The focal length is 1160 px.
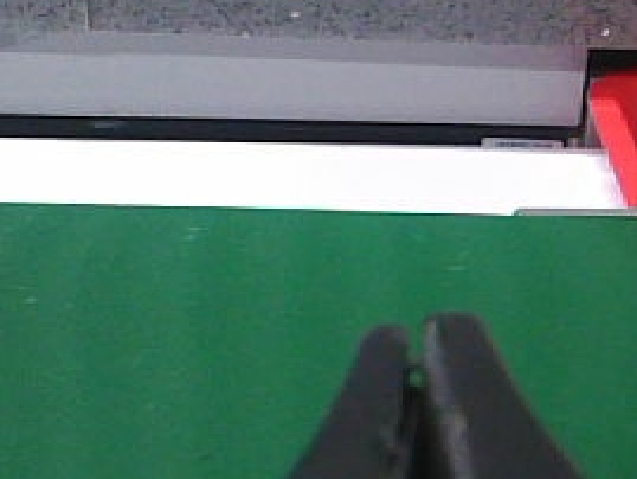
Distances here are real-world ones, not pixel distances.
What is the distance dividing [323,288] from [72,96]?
0.260 metres

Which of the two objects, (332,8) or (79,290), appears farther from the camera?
(332,8)

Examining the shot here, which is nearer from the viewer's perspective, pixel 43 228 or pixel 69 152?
pixel 43 228

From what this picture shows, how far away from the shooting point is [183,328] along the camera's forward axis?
31.3 centimetres

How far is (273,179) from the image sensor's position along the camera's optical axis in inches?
20.51

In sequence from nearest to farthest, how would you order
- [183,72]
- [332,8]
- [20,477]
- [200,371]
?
1. [20,477]
2. [200,371]
3. [332,8]
4. [183,72]

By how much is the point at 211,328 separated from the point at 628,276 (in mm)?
117

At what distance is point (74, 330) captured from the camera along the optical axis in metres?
0.312

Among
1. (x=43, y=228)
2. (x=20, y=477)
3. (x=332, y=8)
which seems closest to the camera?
(x=20, y=477)

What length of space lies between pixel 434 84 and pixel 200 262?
0.227m

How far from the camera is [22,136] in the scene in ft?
1.837

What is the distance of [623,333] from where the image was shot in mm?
309

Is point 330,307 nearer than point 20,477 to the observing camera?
No

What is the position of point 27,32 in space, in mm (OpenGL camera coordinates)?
(-128, 91, -517)

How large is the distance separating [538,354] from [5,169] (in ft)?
1.003

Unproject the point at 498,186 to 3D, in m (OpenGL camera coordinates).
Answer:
(0.079, 0.023, -0.512)

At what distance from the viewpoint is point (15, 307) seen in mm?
321

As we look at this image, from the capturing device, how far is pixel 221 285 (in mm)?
327

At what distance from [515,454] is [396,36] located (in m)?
0.432

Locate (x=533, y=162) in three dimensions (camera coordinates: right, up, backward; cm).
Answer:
(9.9, 3.5, -52.9)

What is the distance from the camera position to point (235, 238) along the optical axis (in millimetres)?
347

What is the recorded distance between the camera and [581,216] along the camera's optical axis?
35.5 cm

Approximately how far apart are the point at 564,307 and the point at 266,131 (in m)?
0.262
